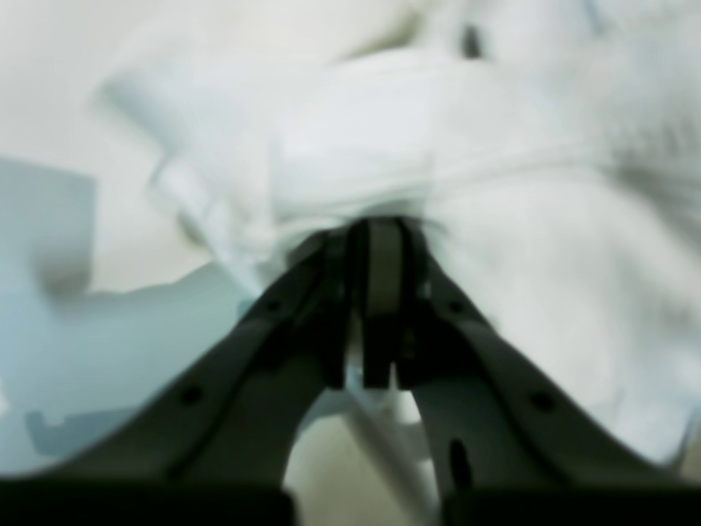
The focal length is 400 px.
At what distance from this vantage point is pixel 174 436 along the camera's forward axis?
5.5 centimetres

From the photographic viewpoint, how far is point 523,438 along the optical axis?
0.177 ft

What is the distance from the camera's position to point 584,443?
0.175ft

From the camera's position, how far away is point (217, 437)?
57mm

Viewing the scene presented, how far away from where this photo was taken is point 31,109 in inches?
3.99

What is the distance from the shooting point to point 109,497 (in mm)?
39

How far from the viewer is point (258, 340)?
7.4cm

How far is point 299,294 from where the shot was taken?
0.089 m

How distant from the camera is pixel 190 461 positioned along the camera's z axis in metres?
0.052
